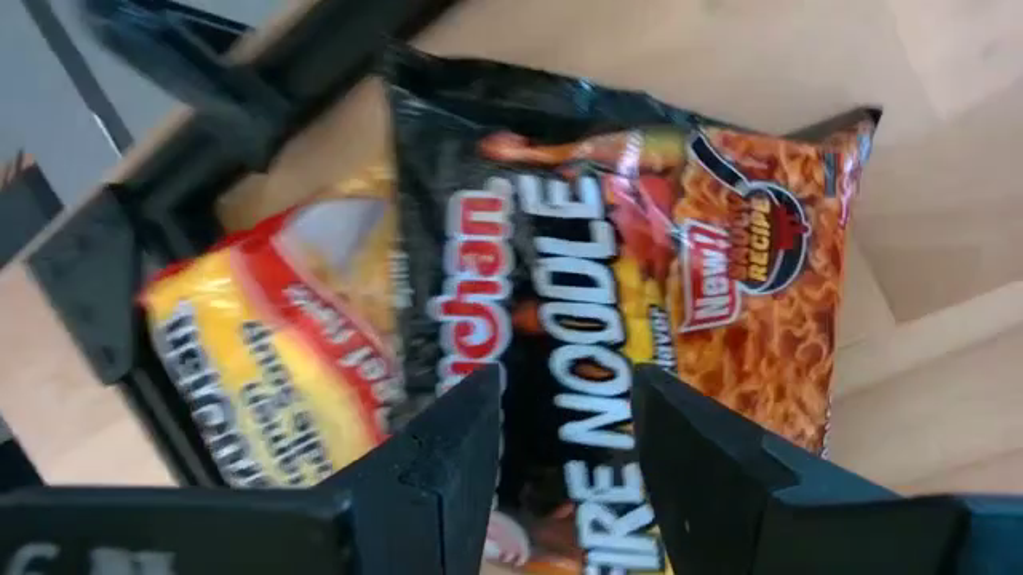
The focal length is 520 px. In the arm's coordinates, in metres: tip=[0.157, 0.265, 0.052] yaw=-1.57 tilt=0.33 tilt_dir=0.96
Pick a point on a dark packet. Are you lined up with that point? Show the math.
Dark packet: pixel (641, 240)
Where the gripper would land: (570, 372)
Gap right in the picture ≈ 0.015 m
Gap up in the picture ≈ 0.030 m
Picture right, in the arm's axes = (cos(yaw), sin(yaw)) = (cos(-1.57), sin(-1.57)) = (0.001, -1.000)
Picture up, in the arm's axes = (-sin(yaw), cos(yaw)) = (1.000, 0.001)
Move = gap right · picture right + gap up · picture up = 0.015 · (0.001, -1.000) + 0.030 · (1.000, 0.001) = (0.030, -0.015) m
Goal = tip + move = (0.157, 0.265) + (0.030, -0.015) = (0.187, 0.250) m
Distance to move = √(0.030² + (-0.015)²) = 0.034 m
Lined up (within 0.02 m)? 0.034 ≥ 0.02, so no
